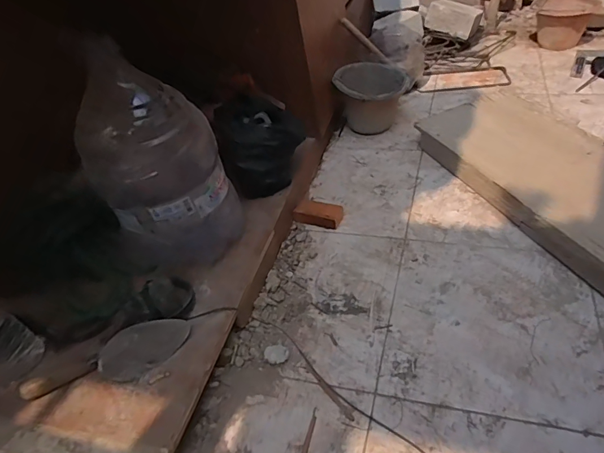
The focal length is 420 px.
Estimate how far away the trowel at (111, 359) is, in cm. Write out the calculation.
Opposite edges: (27, 400), (181, 319)
True size ~ 30.5 cm
Apparent size = sqrt((181 - 27)**2 + (400 - 319)**2) = 174 px
Depth = focal length * true size / apparent size = 420 * 30.5 / 174 = 73.6 cm
